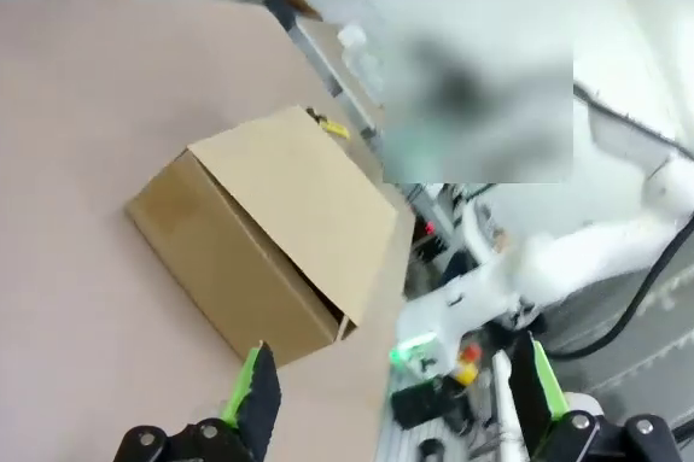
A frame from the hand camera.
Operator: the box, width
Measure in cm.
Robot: 18.2 cm
